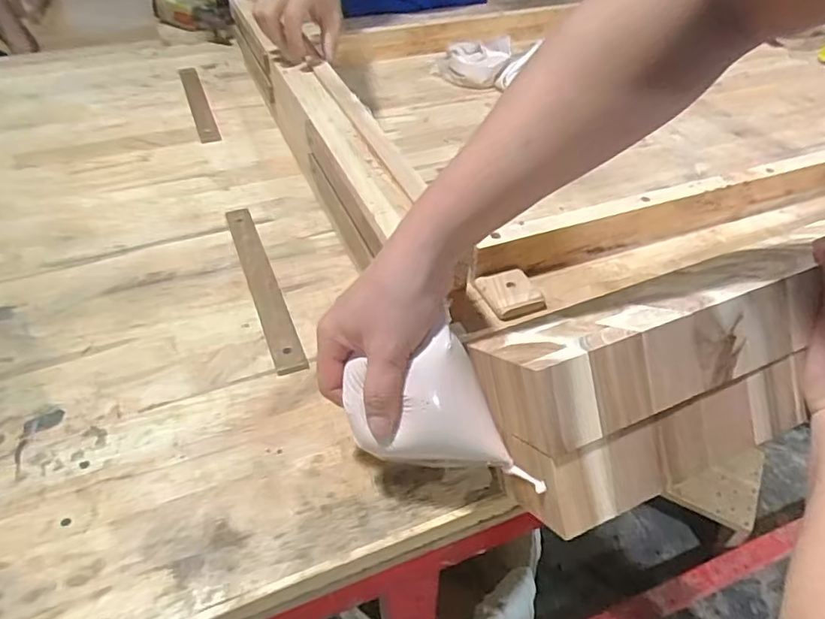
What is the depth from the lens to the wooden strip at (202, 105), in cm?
81.7
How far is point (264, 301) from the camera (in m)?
0.549
